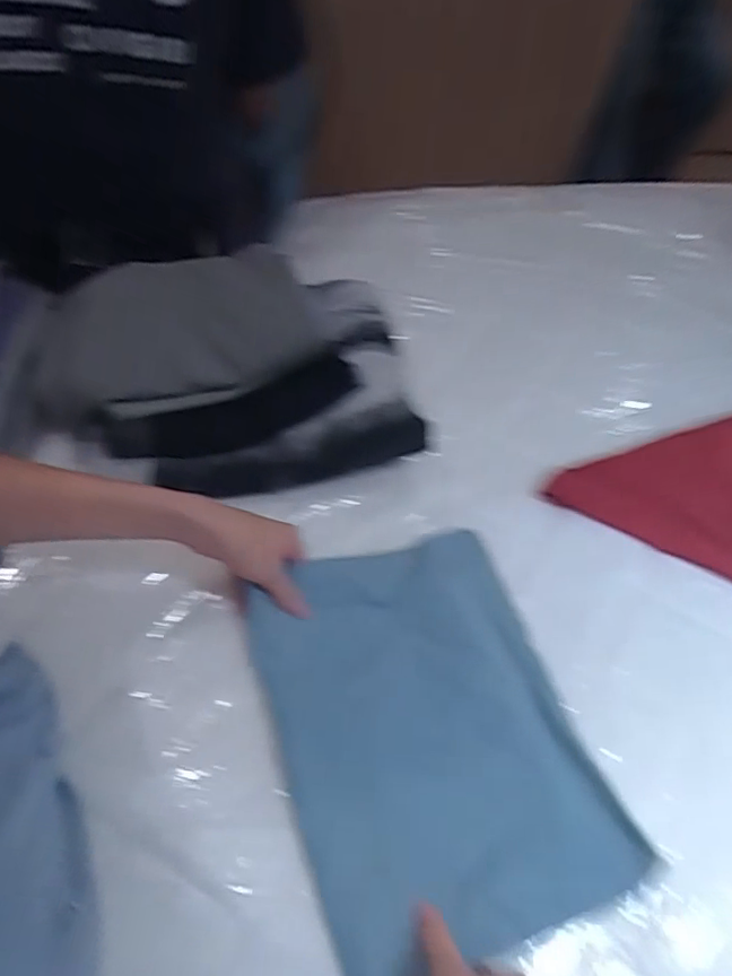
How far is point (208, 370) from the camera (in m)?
0.610
